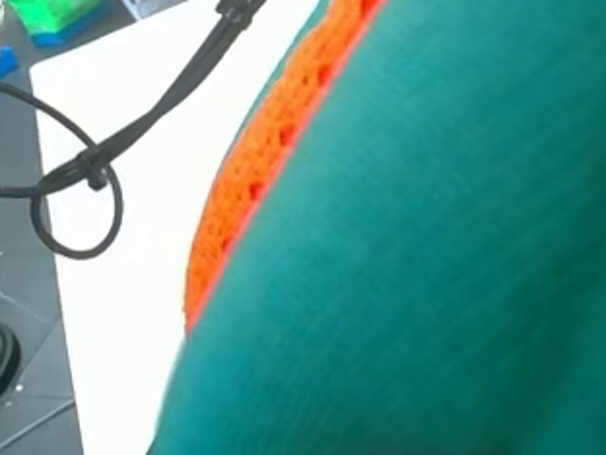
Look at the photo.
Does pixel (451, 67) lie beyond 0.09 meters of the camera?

no

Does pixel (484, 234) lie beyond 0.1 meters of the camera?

no

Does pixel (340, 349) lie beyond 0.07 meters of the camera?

no

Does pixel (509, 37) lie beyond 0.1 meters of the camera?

no

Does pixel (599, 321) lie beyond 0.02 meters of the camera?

yes

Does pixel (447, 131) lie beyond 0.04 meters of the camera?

yes

